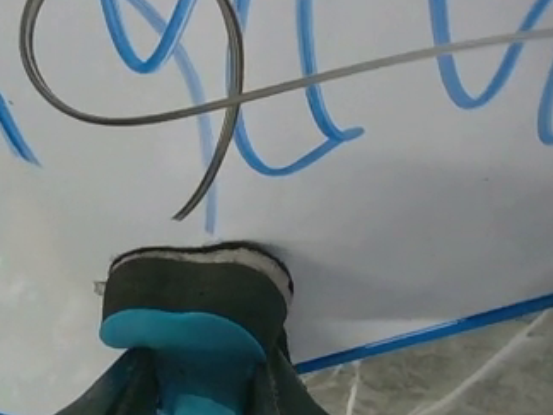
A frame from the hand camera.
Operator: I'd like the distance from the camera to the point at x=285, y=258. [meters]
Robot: 0.137
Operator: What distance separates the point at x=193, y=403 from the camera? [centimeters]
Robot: 13.9
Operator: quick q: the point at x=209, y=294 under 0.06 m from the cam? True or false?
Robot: false
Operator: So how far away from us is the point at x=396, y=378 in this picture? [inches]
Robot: 8.4
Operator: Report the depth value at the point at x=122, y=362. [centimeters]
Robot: 12.5
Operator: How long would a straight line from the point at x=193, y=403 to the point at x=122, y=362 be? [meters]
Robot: 0.022
